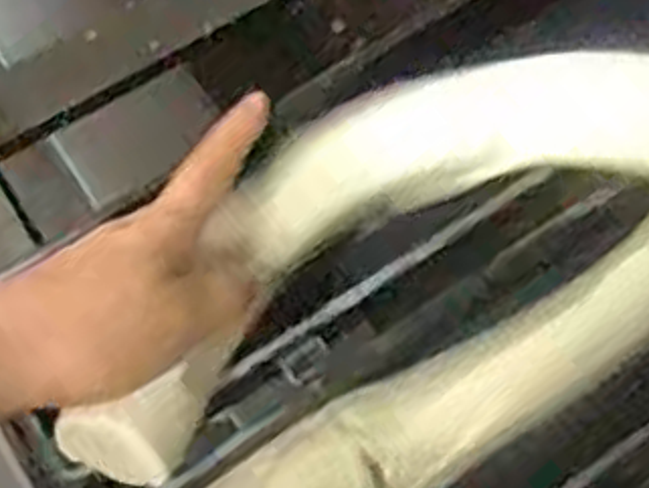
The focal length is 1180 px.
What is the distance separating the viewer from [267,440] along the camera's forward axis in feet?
1.550

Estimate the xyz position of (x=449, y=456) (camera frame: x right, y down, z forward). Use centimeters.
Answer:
(5.1, 8.7, 48.5)

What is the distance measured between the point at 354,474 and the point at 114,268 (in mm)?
134

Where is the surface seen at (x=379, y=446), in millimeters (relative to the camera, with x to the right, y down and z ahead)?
(22, 81, 476)

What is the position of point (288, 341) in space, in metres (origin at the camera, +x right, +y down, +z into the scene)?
(-0.015, 0.039, 0.470)

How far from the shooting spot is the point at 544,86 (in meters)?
0.491

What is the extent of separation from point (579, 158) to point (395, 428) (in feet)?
0.440

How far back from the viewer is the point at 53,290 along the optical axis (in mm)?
408

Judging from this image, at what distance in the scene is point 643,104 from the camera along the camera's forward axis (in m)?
0.488

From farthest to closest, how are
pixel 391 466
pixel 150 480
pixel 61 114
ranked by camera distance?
pixel 61 114 → pixel 391 466 → pixel 150 480

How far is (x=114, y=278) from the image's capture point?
0.409 metres

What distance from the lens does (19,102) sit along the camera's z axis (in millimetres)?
607

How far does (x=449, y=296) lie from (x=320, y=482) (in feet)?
0.316

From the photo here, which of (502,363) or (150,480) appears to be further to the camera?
(502,363)

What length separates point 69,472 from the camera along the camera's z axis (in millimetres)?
446

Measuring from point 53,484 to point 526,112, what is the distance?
242 mm

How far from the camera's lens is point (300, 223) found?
0.501 metres

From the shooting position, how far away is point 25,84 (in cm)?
61.4

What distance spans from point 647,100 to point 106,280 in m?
0.233

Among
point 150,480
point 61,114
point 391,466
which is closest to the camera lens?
point 150,480

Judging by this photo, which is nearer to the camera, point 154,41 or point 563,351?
point 563,351
